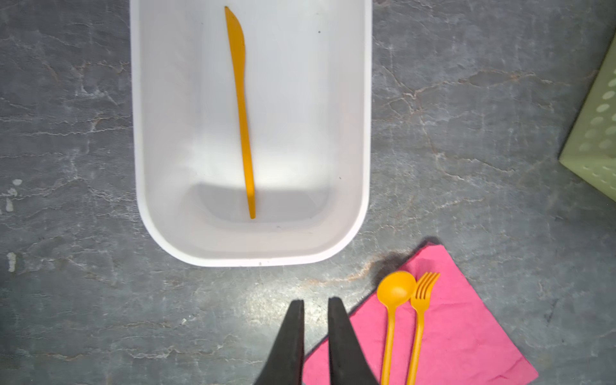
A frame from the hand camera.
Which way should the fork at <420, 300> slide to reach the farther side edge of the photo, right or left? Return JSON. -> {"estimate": "left"}
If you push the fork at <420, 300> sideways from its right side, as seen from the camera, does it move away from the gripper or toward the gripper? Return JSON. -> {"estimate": "toward the gripper"}
